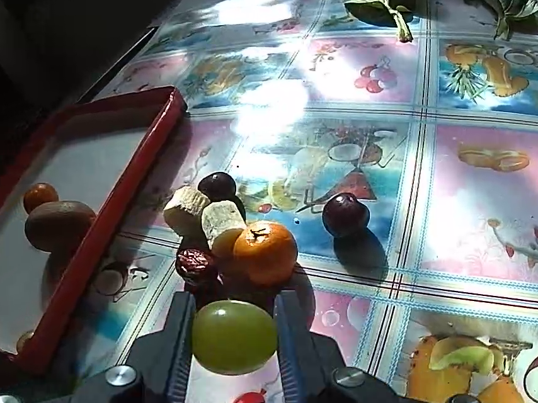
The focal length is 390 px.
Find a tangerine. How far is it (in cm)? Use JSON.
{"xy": [266, 250], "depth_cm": 20.5}
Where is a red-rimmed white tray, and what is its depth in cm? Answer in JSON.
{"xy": [97, 148], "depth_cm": 40.2}
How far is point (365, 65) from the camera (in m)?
0.33
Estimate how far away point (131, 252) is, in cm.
28.0
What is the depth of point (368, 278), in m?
0.20
